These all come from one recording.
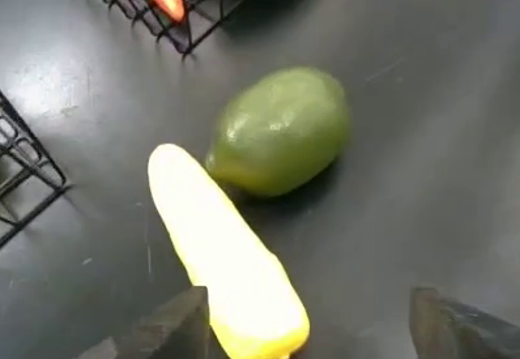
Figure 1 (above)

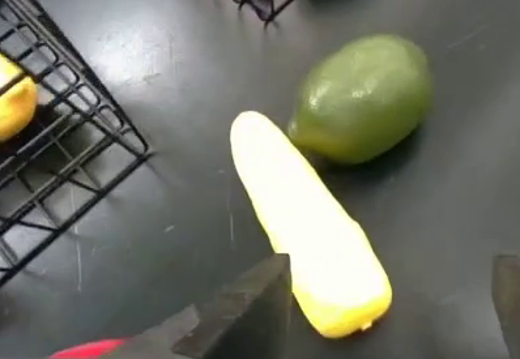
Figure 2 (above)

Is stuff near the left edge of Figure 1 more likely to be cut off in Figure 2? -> no
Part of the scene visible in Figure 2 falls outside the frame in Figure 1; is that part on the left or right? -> left
